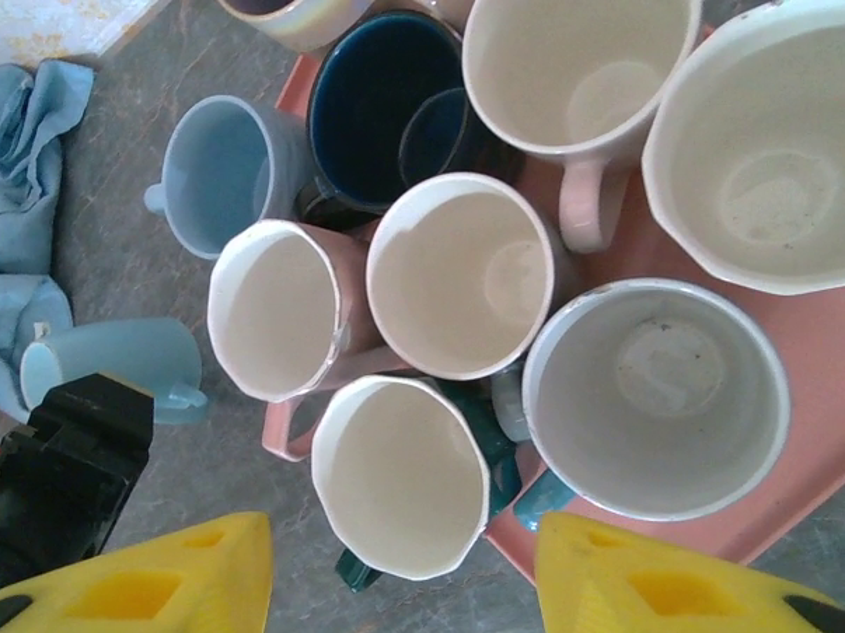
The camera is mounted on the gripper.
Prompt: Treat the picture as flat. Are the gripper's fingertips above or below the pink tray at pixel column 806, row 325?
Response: below

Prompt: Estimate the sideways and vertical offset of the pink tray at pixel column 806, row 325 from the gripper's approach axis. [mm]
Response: right: 180, then down: 31

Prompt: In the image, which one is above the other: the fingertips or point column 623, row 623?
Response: the fingertips

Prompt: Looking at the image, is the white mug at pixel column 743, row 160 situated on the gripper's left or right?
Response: right

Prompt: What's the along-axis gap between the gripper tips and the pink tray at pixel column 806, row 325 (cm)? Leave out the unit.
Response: 15.1

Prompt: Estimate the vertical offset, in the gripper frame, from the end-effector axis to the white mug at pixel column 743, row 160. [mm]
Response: up: 36

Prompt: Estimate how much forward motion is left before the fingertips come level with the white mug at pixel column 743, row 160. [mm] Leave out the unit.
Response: 175

